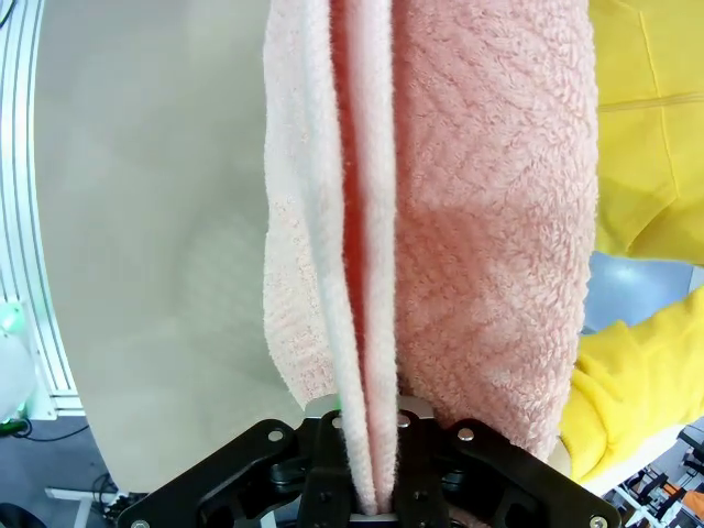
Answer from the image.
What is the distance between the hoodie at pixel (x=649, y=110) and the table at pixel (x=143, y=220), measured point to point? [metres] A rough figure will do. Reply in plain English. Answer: They're about 0.56 meters apart.
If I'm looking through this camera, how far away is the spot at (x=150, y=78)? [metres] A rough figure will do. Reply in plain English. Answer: Somewhere near 0.38 meters.
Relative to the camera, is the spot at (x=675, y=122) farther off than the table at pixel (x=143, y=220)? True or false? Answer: false
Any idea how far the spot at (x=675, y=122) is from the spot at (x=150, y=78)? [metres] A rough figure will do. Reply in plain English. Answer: It's about 0.56 meters.
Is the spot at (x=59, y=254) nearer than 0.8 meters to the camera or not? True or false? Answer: true
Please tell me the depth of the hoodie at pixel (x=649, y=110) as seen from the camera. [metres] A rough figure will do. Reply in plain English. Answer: I'd say 0.29 meters.
